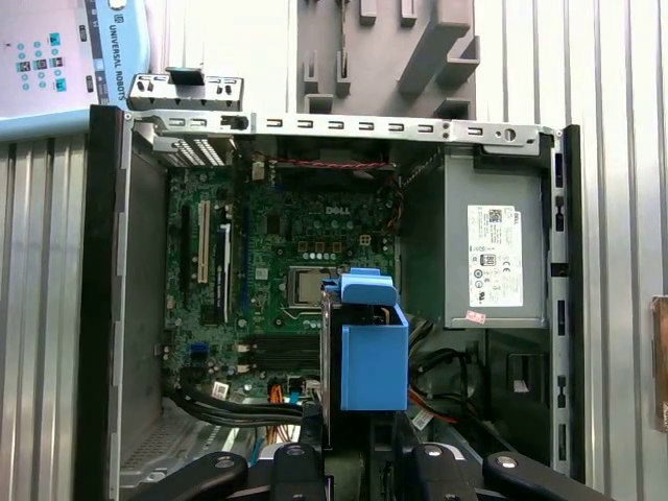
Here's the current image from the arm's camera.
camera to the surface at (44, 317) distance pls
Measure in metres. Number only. 0.440
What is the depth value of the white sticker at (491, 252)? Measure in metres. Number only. 0.315
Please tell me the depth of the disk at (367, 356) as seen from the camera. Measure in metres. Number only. 0.119
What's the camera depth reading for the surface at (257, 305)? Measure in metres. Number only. 0.439
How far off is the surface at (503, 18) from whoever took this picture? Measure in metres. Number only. 0.498
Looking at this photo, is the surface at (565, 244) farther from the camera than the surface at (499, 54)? no
